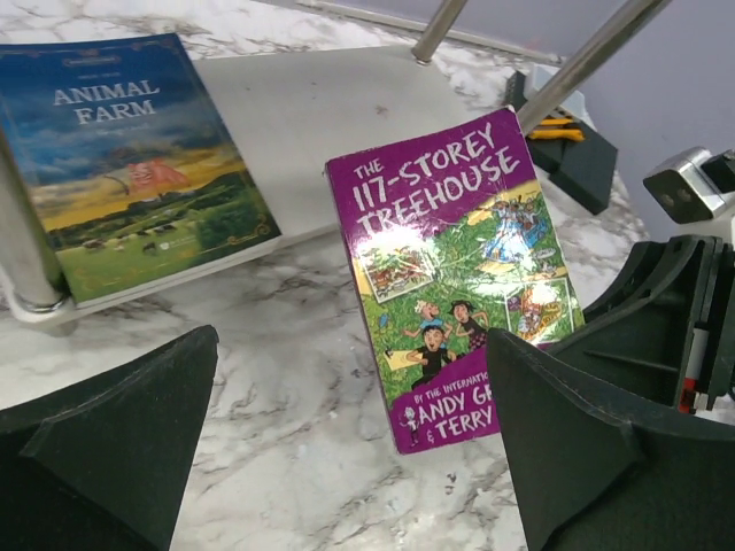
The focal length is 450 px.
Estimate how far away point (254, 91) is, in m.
0.434
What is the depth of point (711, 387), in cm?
24.2
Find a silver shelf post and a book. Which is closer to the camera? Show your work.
Silver shelf post: at (557, 92), depth ≈ 44.3 cm
Book: at (453, 247), depth ≈ 29.0 cm
Compare the depths: 29.0 < 44.3
Closer to the camera: book
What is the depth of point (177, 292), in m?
0.392
